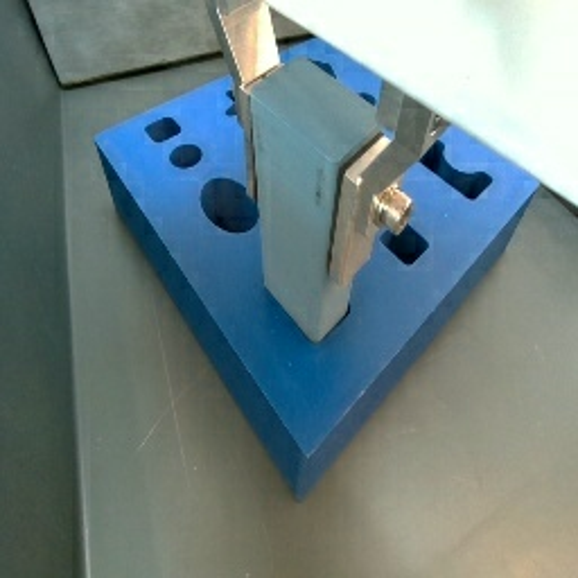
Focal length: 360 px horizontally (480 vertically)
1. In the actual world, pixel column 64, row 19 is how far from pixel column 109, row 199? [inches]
I get 7.9 in.
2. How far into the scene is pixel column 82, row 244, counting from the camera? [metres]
Roughly 0.269 m from the viewpoint.
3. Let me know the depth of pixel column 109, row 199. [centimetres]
29.6 cm or so.
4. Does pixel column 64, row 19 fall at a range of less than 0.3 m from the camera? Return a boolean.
False
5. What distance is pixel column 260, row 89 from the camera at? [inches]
Maybe 4.7 in.
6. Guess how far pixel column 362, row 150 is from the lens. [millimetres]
Around 107 mm.
